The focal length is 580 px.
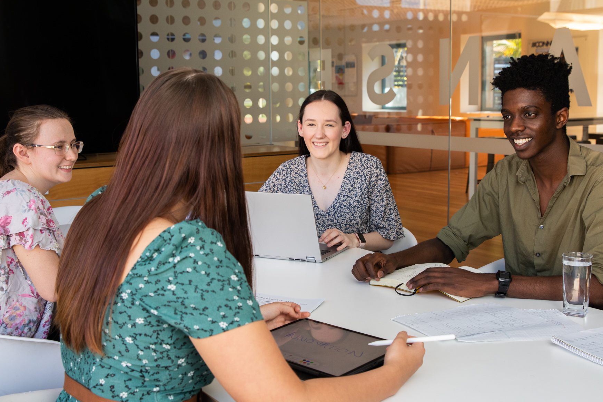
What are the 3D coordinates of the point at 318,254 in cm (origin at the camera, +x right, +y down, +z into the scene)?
(6, 18, 199)

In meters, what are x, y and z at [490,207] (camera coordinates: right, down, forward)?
(0.70, 0.03, 2.17)

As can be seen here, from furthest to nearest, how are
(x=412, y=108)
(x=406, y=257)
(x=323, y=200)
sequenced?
(x=412, y=108) → (x=323, y=200) → (x=406, y=257)

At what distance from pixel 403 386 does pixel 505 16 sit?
3044 mm

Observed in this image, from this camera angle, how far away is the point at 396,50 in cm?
425

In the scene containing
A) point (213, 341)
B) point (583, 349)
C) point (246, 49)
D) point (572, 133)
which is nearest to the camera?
point (213, 341)

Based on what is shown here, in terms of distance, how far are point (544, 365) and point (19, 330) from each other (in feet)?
4.74

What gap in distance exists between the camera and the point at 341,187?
261 centimetres

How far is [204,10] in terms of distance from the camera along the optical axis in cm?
474

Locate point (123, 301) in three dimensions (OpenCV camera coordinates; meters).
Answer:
(-0.29, 0.16, 0.94)

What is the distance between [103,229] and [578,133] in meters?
2.98

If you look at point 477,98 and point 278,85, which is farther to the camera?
point 278,85

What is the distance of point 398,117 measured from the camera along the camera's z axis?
169 inches

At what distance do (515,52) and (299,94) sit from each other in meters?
2.14

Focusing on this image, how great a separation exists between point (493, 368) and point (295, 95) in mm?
4210

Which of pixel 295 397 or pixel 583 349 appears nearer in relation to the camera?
pixel 295 397

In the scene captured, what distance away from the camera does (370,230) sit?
263 cm

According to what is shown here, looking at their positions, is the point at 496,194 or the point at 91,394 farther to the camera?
the point at 496,194

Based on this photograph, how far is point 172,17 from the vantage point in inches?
182

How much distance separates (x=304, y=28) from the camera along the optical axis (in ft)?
16.8

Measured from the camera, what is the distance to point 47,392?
122 centimetres

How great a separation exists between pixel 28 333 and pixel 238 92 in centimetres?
349

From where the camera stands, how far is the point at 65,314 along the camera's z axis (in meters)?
1.02
